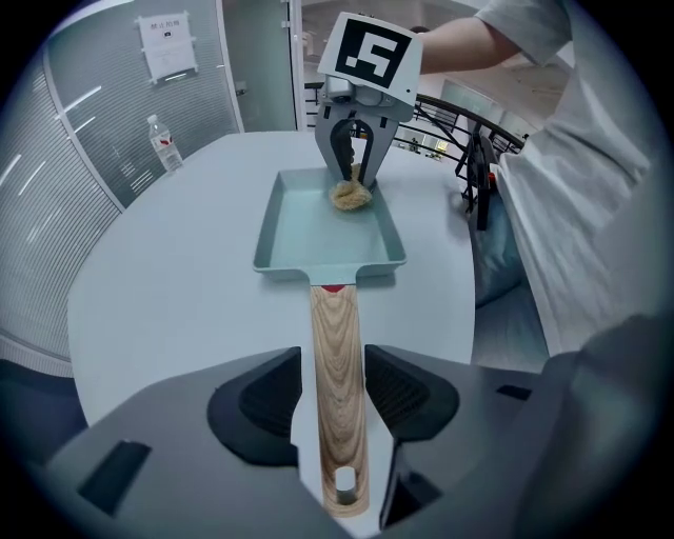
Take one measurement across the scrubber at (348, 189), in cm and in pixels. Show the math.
True size ~ 4.8 cm
Endpoints: (329, 199), (361, 184)
Size in pixels = sqrt((361 - 329)**2 + (199 - 184)**2) = 35 px
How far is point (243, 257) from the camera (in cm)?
18.4
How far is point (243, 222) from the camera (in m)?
0.215
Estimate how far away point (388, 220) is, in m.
0.188
